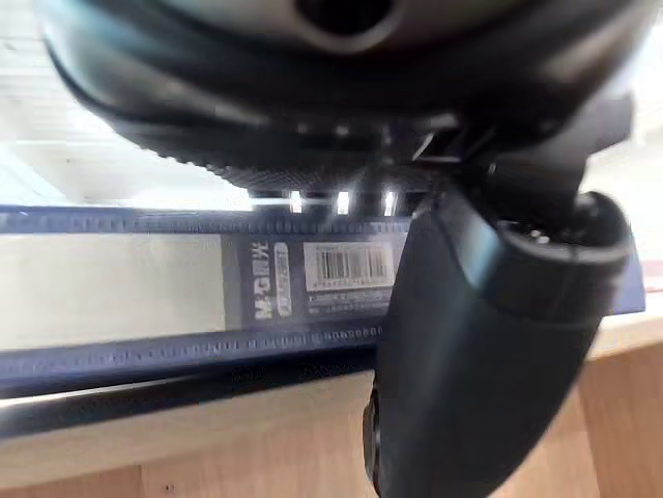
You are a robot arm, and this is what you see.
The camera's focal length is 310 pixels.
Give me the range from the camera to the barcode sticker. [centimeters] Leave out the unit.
8.6

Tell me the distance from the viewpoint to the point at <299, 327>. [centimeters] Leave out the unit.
8.1

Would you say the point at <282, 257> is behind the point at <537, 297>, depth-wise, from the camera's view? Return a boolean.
True

